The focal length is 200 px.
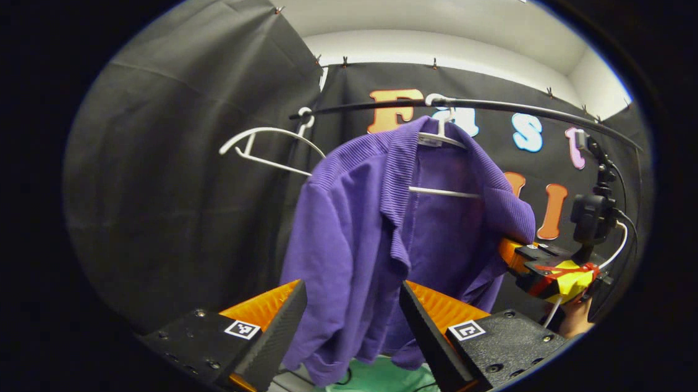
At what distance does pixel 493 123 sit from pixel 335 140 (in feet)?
2.730

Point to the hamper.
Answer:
(381, 383)

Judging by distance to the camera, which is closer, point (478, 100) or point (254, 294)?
point (478, 100)

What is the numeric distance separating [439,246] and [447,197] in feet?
0.309

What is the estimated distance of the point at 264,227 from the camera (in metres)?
0.789

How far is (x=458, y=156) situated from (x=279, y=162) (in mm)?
759

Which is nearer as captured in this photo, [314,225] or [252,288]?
[314,225]

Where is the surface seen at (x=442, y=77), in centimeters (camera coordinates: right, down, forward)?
(51.7, -74.9, 82.0)

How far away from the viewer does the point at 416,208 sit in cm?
30.1

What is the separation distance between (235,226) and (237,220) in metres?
0.027

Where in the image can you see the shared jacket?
[363, 244]

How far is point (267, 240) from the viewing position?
80.7cm

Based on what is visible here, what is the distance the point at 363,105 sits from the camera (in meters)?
0.371

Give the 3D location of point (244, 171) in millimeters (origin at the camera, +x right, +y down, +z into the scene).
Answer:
(-384, -100, 649)

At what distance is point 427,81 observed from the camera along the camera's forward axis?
850 mm

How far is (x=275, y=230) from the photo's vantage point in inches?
34.00

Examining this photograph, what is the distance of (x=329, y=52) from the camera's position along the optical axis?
1667mm

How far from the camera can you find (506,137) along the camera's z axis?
66.2cm
